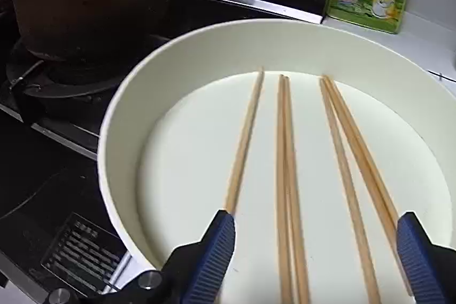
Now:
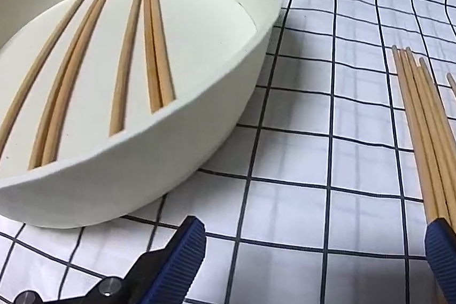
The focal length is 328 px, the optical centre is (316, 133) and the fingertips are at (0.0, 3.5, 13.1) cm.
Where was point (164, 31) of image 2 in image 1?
[368, 153]
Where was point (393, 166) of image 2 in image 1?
out of view
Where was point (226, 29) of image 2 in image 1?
[421, 167]
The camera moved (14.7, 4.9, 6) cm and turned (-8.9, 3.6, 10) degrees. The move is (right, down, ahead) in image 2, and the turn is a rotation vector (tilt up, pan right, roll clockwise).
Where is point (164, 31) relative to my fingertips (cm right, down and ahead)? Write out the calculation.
Match in image 1: (368, 153)
Lens distortion: too large to triangulate
Depth ≈ 23.0 cm
Right of the camera ≈ -12.0 cm
Down from the camera ≈ -8.1 cm
From the fingertips = (right, down, depth) − fingertips = (-12.0, -8.1, 23.0) − (0.0, 3.5, 13.1) = (-12.0, -11.6, 9.9) cm
Is that point where the fingertips would close? no
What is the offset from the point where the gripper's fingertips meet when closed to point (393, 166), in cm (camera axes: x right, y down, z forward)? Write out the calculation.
Match in image 1: out of view, so can't triangulate
Depth ≈ 21.4 cm
Right of the camera ≈ 5.2 cm
Down from the camera ≈ 2.2 cm
From the fingertips = (right, down, depth) − fingertips = (5.2, 2.2, 21.4) − (0.0, 3.5, 13.1) = (5.2, -1.3, 8.3) cm
Is that point where the fingertips would close? no
